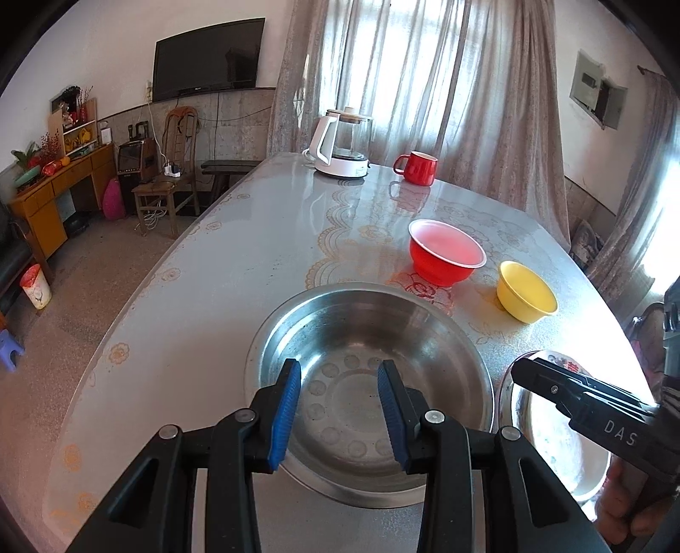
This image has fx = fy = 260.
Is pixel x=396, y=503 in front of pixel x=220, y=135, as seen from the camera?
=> yes
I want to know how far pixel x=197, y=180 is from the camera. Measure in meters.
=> about 1.79 metres
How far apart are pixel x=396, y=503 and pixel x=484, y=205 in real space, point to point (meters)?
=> about 0.82 metres
